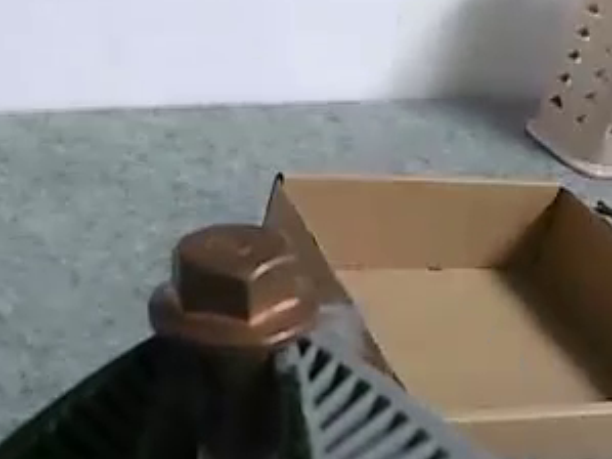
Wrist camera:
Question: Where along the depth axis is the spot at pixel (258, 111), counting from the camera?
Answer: ~55.3 centimetres

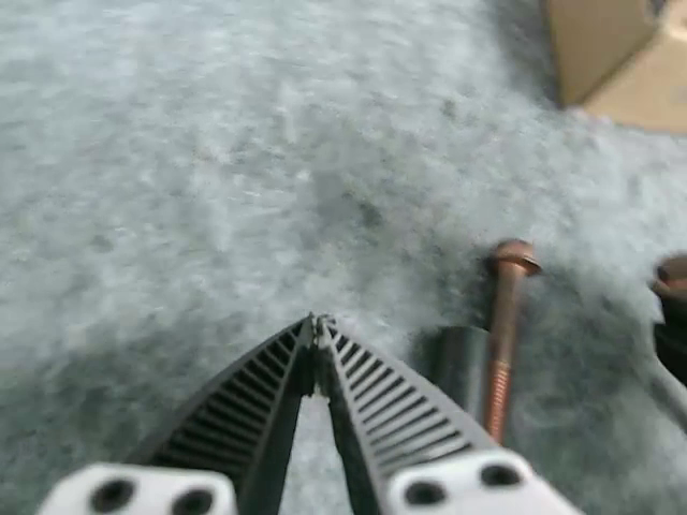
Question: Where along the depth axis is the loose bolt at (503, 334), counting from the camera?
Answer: ~17.1 centimetres

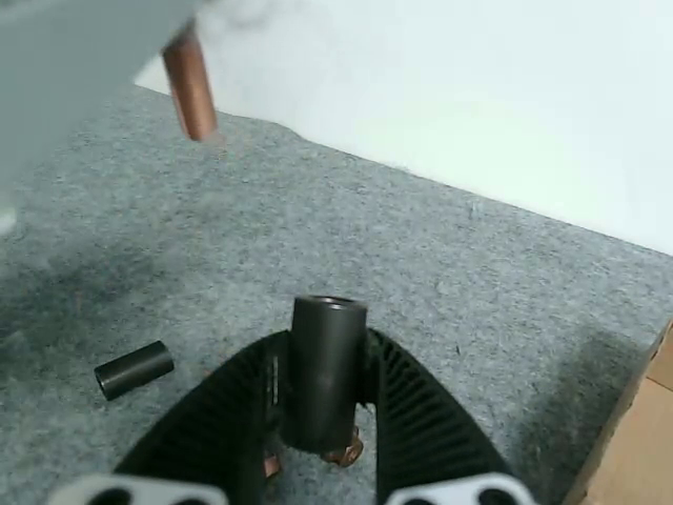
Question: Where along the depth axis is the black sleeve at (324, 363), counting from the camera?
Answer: ~11.9 centimetres

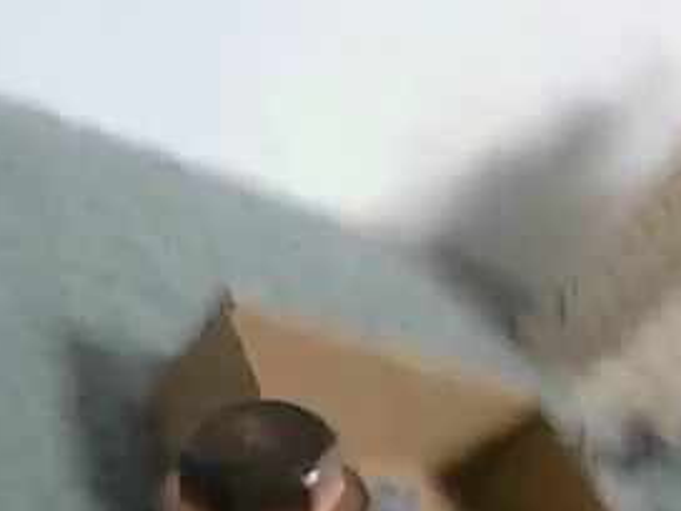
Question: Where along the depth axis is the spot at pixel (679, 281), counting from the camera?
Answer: ~57.5 centimetres

